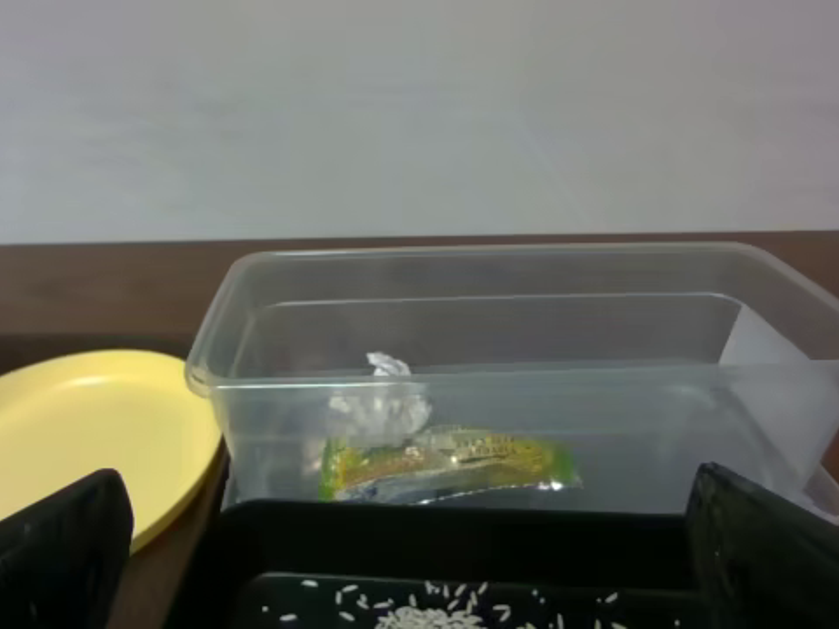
Determine whether the yellow plate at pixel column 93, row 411 is within 20 centimeters of the end-effector fingertips. Reply YES or NO.
NO
